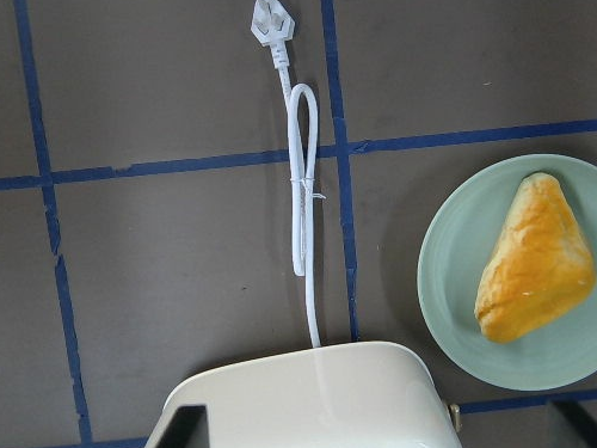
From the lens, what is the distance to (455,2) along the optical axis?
1.436ft

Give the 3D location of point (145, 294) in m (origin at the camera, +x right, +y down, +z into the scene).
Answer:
(-0.131, 0.060, 0.484)

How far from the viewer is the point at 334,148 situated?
1.508ft

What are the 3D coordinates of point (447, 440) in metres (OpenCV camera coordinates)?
(0.092, 0.135, 0.341)

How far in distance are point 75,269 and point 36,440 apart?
0.527 ft

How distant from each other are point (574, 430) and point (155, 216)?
397mm

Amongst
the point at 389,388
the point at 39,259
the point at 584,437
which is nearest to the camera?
the point at 584,437

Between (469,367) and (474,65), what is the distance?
0.253 metres

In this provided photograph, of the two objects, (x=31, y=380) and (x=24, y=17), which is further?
(x=31, y=380)

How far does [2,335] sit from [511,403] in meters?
0.450

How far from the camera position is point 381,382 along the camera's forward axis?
40.0cm

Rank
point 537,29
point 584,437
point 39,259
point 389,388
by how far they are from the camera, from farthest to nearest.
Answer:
point 39,259
point 537,29
point 389,388
point 584,437

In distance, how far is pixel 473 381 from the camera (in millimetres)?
486

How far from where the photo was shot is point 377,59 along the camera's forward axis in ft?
1.467

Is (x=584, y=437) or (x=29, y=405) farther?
(x=29, y=405)

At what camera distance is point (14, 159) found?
469 millimetres

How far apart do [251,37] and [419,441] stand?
0.325 m

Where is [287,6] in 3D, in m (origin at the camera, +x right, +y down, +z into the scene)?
(-0.009, -0.175, 0.442)

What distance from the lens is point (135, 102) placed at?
0.459 meters

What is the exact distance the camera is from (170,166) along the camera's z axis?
0.466m

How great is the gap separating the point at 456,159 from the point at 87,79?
310 mm

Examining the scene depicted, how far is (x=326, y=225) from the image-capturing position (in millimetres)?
469

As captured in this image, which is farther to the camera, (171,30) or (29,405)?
(29,405)
